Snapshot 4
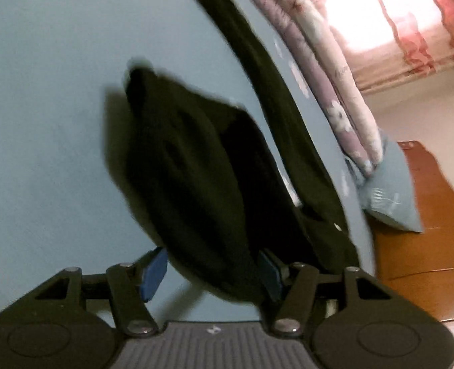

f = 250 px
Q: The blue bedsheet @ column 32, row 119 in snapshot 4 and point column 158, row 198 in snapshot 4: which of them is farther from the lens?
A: Point column 158, row 198 in snapshot 4 is further.
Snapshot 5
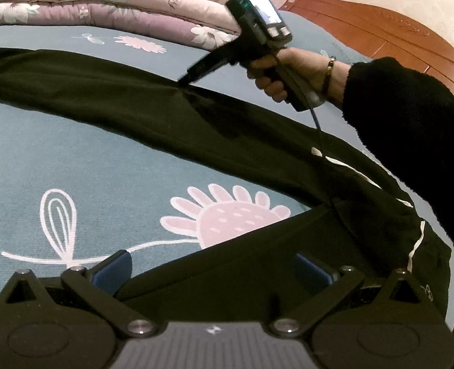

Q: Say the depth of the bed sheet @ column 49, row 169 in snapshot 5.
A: It's roughly 16.2 cm from the lens.
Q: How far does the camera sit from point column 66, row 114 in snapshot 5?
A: The camera is 21.5 cm from point column 66, row 114 in snapshot 5.
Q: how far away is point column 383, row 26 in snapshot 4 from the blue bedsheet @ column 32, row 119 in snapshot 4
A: I get 262.3 cm.
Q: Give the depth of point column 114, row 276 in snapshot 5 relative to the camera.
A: It's 10.8 cm away.
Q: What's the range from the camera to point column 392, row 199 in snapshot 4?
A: Estimated at 101.0 cm.
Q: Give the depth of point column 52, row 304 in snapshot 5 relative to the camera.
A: About 5.8 cm.
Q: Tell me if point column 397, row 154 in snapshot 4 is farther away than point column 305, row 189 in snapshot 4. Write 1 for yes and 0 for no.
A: 1
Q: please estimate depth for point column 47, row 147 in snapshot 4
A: Depth: 11.1 cm.
